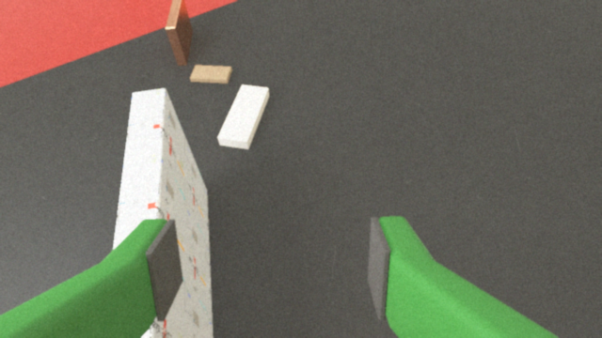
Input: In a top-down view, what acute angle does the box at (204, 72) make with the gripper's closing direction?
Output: Roughly 7°.
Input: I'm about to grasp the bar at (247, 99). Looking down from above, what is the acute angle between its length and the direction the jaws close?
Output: Roughly 78°.
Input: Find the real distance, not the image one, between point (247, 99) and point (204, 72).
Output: Roughly 8.9 cm.
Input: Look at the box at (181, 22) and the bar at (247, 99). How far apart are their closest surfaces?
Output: Roughly 10.5 cm.
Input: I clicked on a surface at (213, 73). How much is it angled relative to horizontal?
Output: Roughly 1°.
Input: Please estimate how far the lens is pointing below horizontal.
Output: Roughly 53°.
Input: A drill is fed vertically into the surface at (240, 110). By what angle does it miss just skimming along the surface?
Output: Roughly 90°.
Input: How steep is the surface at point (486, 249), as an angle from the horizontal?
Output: Roughly 0°.
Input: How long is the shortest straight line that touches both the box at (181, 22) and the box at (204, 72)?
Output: Roughly 1.7 cm.
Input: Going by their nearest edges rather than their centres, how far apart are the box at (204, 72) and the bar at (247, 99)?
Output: Roughly 3.0 cm.
